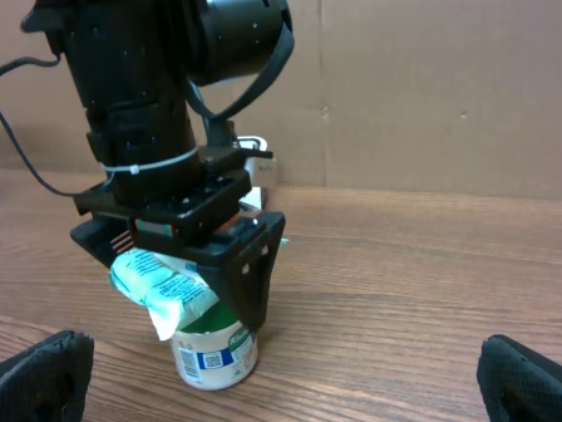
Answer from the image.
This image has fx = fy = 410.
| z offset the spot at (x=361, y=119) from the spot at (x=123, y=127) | 38 cm |
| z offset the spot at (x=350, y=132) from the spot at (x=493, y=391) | 52 cm |
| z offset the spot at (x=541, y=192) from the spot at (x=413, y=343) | 21 cm |
